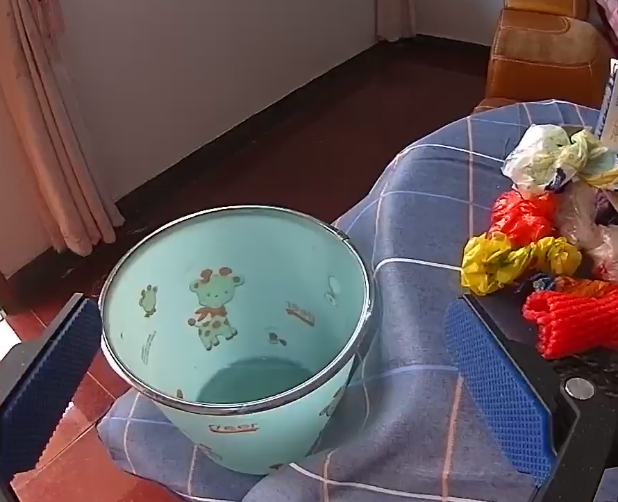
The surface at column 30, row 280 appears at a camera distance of 106.8 cm.
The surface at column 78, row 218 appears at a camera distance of 102.1 cm.
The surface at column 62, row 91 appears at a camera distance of 85.4 cm.
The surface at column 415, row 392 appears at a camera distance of 25.7 cm.
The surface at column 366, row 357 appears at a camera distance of 31.3 cm.
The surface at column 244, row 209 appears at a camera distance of 41.3 cm.
